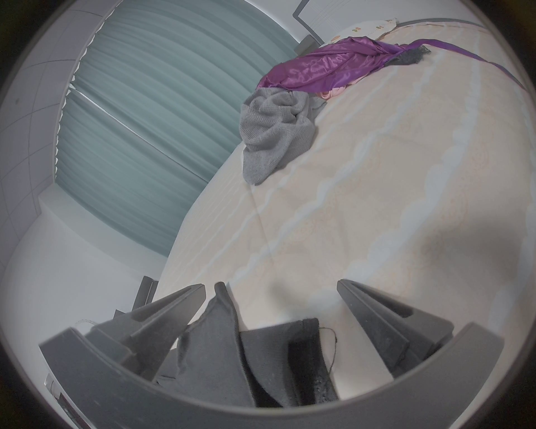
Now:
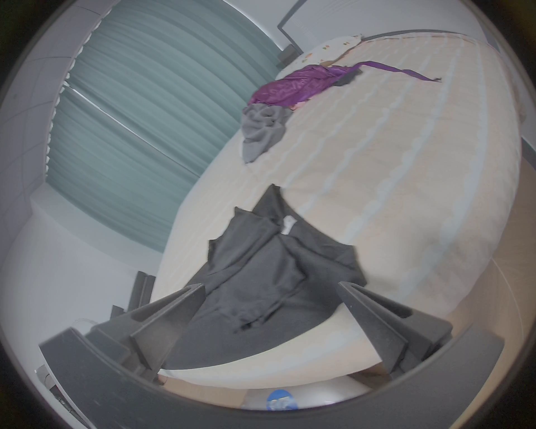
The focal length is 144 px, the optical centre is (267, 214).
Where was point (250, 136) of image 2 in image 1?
[253, 141]
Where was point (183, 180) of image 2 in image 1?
[189, 185]
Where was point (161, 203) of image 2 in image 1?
[167, 209]
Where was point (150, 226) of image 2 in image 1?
[156, 231]
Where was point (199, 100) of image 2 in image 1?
[207, 98]
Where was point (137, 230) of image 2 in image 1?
[143, 234]
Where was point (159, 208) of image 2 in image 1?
[165, 214]
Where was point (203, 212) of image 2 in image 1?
[194, 244]
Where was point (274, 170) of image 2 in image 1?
[296, 223]
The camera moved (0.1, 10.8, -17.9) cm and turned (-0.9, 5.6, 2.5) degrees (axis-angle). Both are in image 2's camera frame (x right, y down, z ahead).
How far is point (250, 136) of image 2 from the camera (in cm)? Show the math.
In image 1: (253, 141)
Lens distortion: too large to triangulate
Depth ≈ 40.3 cm
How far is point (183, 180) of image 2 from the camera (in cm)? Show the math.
In image 1: (189, 185)
Lens distortion: too large to triangulate
Depth ≈ 151.8 cm
